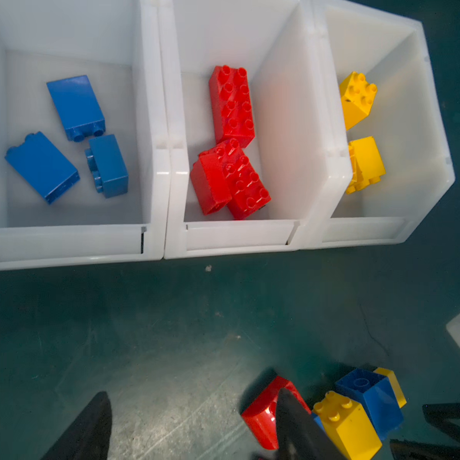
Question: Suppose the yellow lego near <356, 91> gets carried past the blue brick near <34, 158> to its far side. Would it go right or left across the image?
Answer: left

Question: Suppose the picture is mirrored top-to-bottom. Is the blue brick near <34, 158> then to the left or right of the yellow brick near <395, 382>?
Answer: left

